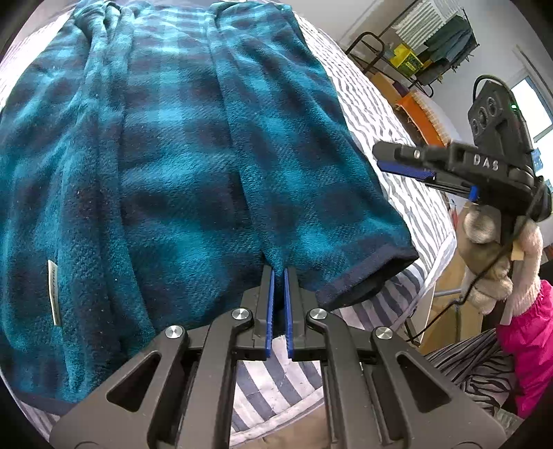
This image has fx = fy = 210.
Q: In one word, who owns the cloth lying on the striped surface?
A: Unknown
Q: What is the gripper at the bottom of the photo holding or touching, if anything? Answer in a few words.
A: The teal patterned cloth
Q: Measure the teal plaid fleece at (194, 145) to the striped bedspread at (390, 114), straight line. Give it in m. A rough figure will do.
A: 0.40 m.
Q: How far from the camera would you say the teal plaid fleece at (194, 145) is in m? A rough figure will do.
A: 0.13 m.
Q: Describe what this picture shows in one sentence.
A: A dark gripper reaches over a teal and dark patterned cloth spread on a striped surface, while a gloved hand at the right holds another device with a camera on it.
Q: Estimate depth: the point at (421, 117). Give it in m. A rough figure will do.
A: 1.24 m.
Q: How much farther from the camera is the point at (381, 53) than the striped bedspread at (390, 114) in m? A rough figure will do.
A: 0.89 m.
